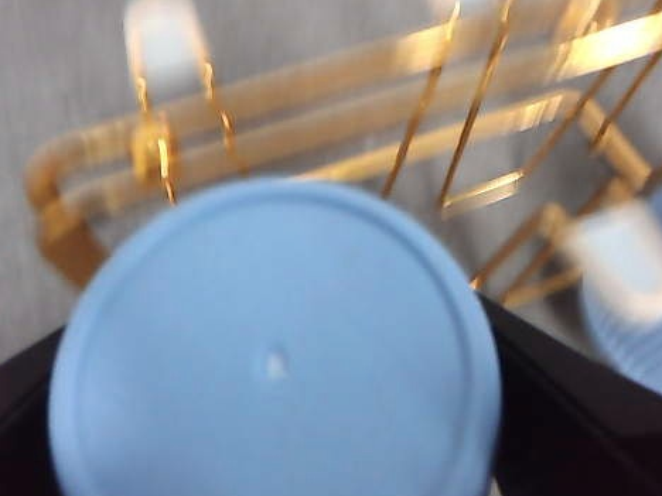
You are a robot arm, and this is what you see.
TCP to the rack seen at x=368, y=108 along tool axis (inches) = 8.6
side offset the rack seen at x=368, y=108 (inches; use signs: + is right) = 1.6
